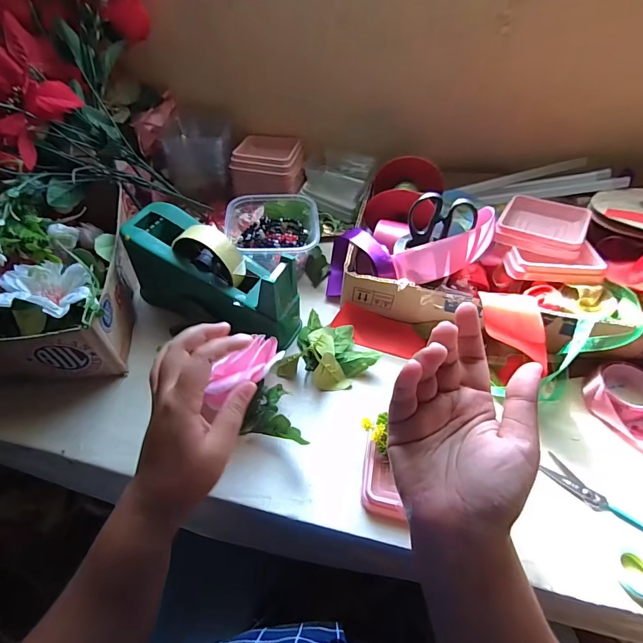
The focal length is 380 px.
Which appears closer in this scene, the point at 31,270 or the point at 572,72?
the point at 31,270

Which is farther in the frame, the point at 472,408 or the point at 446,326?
the point at 472,408

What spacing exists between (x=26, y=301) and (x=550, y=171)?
0.66 meters

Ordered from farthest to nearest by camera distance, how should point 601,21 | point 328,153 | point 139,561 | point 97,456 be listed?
point 328,153 → point 601,21 → point 97,456 → point 139,561

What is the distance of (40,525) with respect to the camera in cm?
76.3

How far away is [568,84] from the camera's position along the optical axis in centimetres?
53.6

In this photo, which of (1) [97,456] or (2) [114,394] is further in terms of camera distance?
(2) [114,394]

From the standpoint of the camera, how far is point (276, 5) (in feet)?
1.67

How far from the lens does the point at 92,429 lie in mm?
361

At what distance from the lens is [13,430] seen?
352 mm

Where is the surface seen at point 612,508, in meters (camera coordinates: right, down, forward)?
(0.251, 0.167, 0.349)

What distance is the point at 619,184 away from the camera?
534 millimetres

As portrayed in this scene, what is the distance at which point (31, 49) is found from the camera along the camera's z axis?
0.43 metres

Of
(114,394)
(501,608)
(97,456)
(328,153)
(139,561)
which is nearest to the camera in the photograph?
(501,608)

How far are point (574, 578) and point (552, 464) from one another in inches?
3.78

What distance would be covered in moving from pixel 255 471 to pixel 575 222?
472 mm

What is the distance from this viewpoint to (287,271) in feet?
1.30

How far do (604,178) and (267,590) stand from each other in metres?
0.65

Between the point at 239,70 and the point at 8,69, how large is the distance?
281mm

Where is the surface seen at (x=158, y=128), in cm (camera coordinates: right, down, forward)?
(-24.1, -27.7, 56.4)

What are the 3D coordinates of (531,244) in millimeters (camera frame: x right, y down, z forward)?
(237, -83, 484)

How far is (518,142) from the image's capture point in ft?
1.93

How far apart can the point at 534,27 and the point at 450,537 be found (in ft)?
1.86
